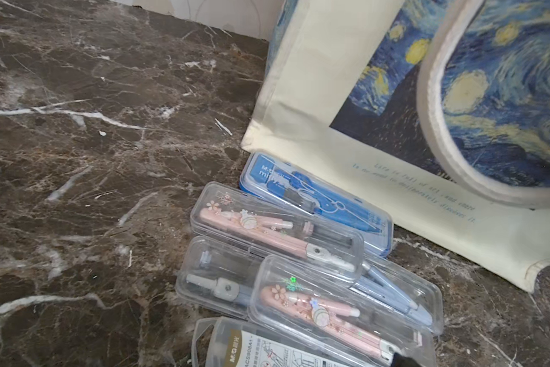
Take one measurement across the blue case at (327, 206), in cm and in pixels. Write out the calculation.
True size ≈ 15.8 cm
Endpoints: (245, 166), (392, 239)
Size in the image = √((392 − 245)² + (239 − 166)²) = 164 px
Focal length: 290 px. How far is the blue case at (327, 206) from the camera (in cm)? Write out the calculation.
Depth = focal length × true size / size in the image = 290 × 15.8 / 164 = 27.9 cm
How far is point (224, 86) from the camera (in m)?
0.345
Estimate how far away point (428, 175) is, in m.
0.262
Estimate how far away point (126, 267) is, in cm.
20.6
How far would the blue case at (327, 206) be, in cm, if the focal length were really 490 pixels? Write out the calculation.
Depth = focal length × true size / size in the image = 490 × 15.8 / 164 = 47.2 cm
